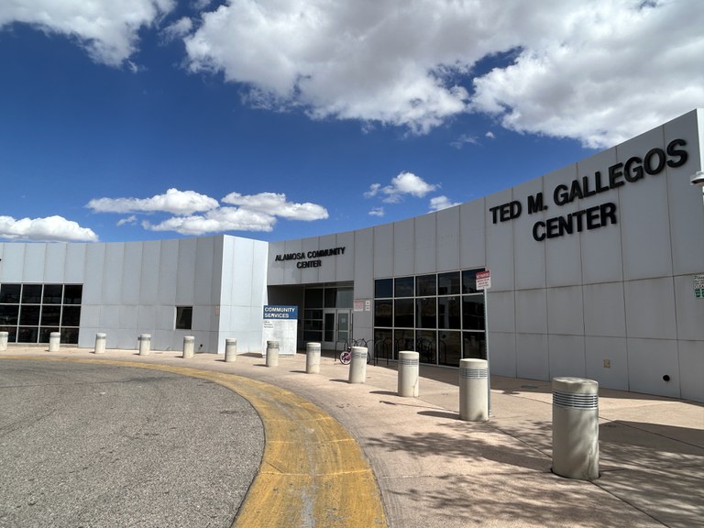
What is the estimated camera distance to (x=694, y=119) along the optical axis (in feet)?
34.4

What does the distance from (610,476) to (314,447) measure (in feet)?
12.5

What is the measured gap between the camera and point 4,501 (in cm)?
463

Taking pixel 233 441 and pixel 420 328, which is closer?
pixel 233 441

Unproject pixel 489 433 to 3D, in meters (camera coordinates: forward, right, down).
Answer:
(7.54, 2.23, 2.75)

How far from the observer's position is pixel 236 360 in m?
19.5

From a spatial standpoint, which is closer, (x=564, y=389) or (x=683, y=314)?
(x=564, y=389)

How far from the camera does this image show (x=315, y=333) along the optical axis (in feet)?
86.2

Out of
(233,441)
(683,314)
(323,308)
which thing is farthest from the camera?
(323,308)

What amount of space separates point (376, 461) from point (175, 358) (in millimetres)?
16559

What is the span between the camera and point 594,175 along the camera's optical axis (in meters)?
12.9

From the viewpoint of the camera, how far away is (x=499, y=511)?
448 centimetres

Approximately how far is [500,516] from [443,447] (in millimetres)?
2338

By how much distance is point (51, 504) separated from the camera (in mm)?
4559

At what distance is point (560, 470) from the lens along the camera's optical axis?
18.1 ft

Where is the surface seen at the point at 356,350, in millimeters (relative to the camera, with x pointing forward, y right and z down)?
(13164, 117, 2462)

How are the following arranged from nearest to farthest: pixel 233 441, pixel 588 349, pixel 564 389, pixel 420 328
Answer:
pixel 564 389 < pixel 233 441 < pixel 588 349 < pixel 420 328

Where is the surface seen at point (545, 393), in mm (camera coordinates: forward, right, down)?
(11578, 4846, 3242)

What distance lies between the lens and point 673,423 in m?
8.19

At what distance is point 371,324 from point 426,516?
54.1 ft

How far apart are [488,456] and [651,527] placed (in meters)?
2.30

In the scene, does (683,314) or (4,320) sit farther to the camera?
(4,320)

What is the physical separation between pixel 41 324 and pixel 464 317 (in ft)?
78.5
